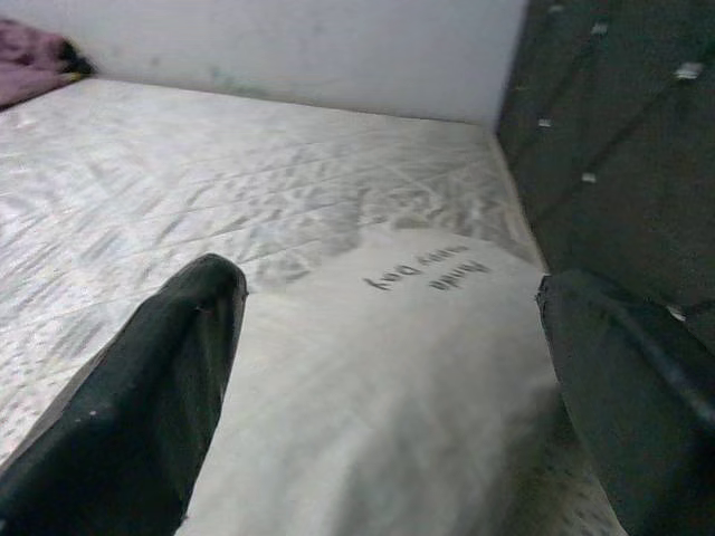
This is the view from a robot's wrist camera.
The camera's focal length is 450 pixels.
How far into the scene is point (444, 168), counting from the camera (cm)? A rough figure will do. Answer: About 106 centimeters
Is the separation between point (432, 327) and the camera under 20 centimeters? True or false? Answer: False
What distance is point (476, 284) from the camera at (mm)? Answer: About 468 millimeters
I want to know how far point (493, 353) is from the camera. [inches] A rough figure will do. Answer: About 16 inches
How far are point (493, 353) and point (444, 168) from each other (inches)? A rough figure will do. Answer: About 29 inches
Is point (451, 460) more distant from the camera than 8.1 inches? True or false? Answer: True
